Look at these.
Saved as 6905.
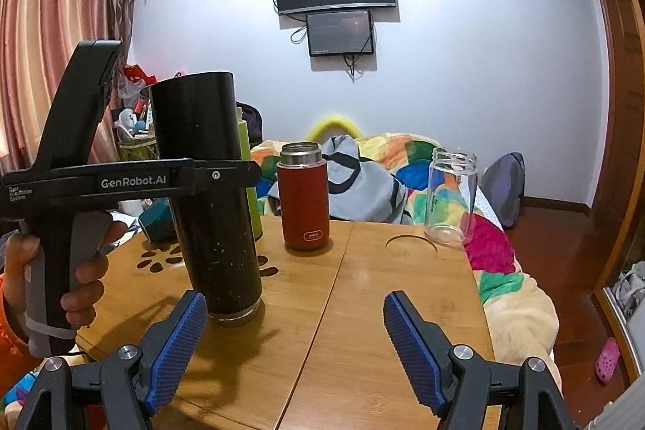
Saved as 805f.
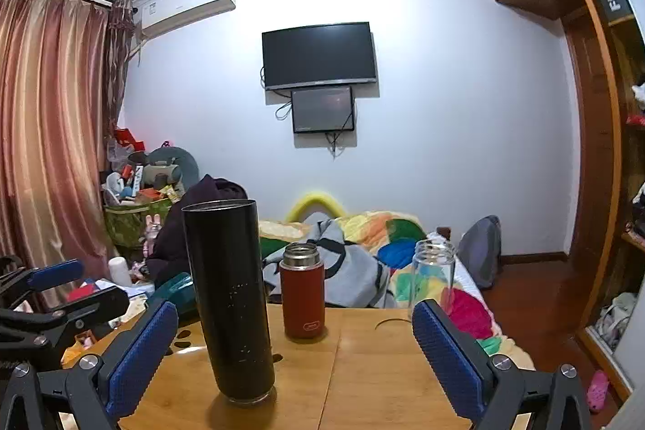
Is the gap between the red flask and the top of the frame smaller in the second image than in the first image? no
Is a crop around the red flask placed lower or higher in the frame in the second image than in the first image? lower
